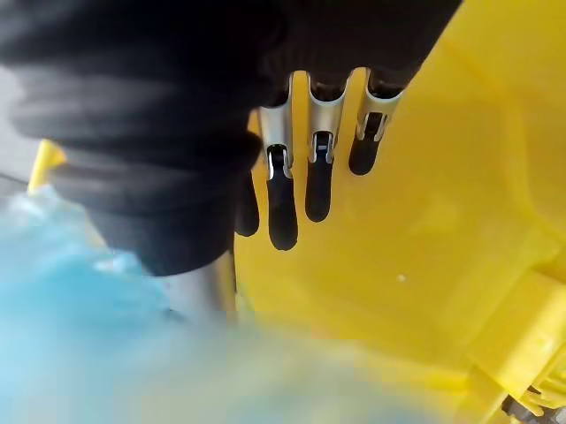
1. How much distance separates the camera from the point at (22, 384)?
9.9 centimeters.
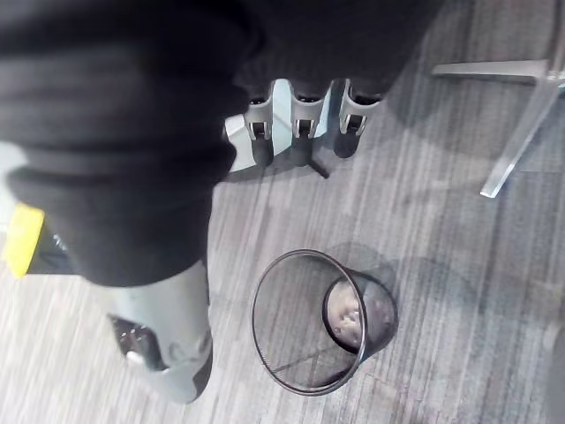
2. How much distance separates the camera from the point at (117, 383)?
124.7 centimeters.
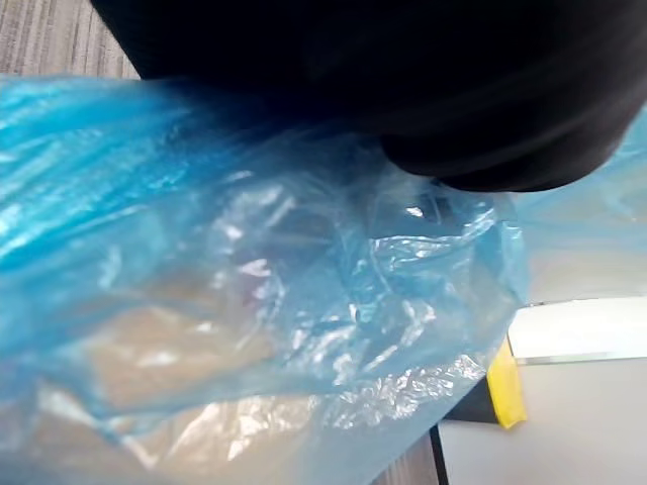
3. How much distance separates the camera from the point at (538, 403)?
125.6 centimeters.
